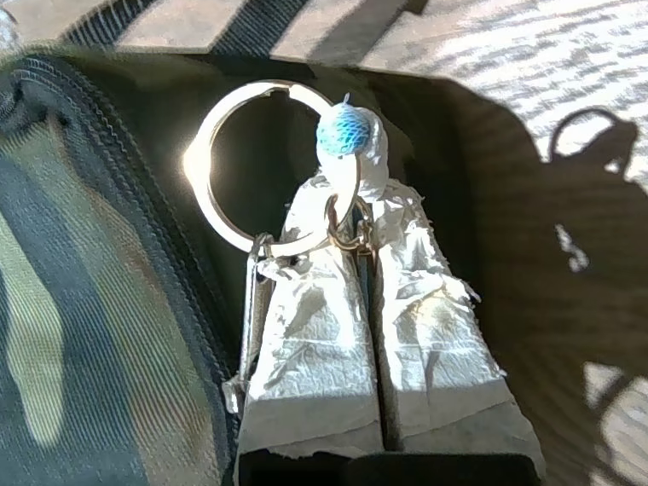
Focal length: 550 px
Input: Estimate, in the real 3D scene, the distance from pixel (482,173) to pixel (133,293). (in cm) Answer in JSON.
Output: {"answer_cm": 16}
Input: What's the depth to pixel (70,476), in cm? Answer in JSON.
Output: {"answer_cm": 14}
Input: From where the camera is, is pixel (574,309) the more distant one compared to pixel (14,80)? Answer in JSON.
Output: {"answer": true}
